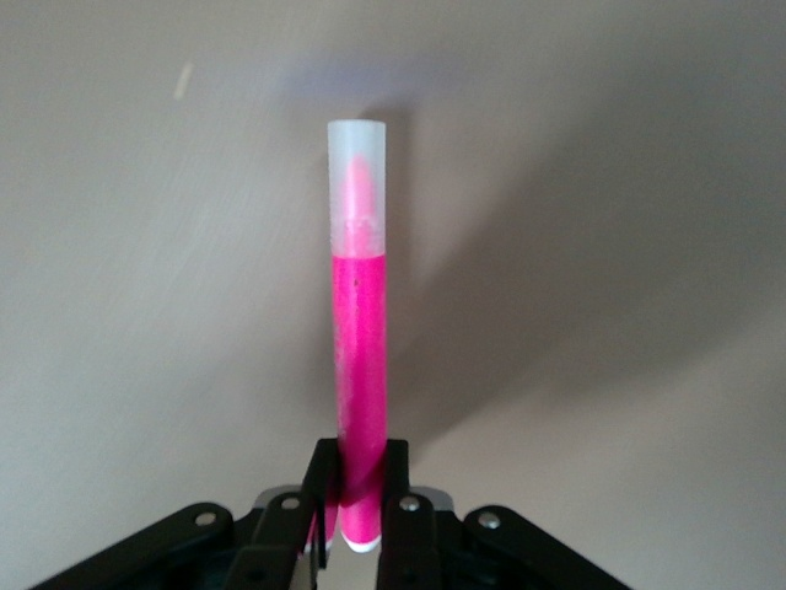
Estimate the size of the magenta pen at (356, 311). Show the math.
True size ~ 13.1 cm
Endpoints: (356, 120), (358, 551)
Apparent size = sqrt((358 - 356)**2 + (551 - 120)**2) = 431 px
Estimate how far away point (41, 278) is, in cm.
16.0
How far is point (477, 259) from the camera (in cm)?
15.6
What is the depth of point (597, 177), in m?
0.146
